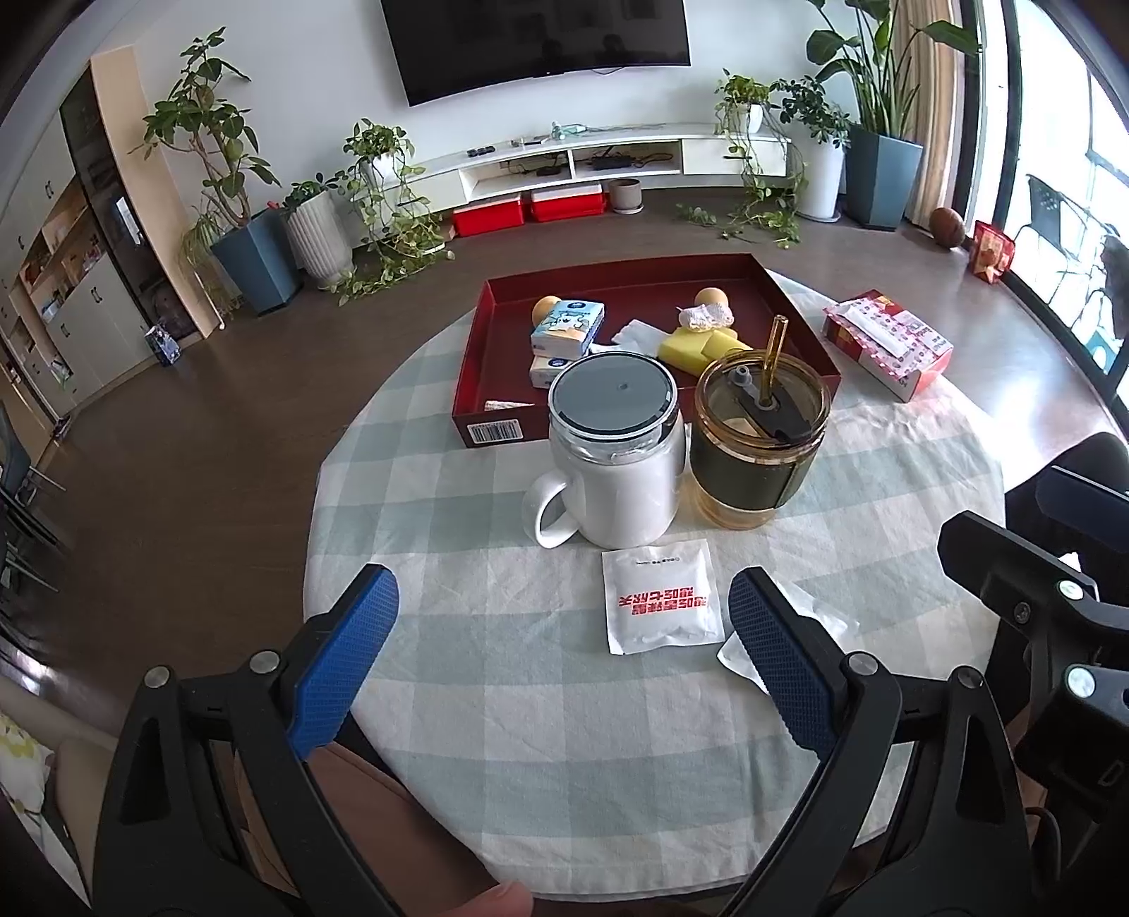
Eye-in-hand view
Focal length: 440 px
How wide does the hand have to open to take the white lidded mug at (611, 461)?
8.3 cm
which is nearer, the red tray at (471, 373) or the straw at (772, 362)
The straw
Which lies at the greater depth: the red tissue box at (890, 341) or the white lidded mug at (611, 461)?
The red tissue box
